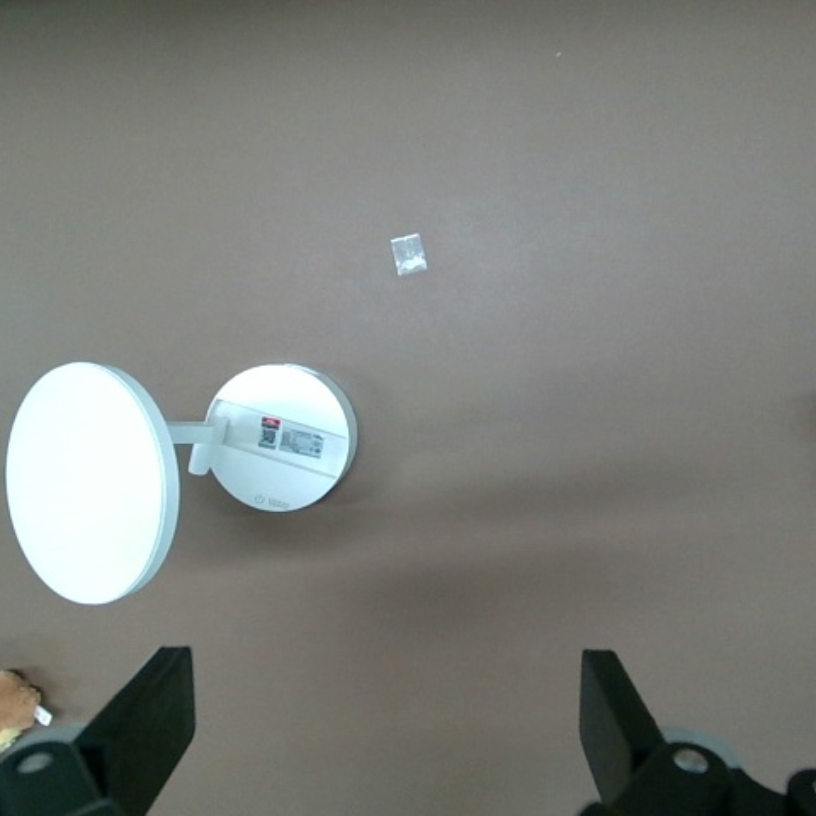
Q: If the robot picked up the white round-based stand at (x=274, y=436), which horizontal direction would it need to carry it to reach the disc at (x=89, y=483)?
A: left
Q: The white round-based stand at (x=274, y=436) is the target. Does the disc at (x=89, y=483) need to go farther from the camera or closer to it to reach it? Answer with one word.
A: farther
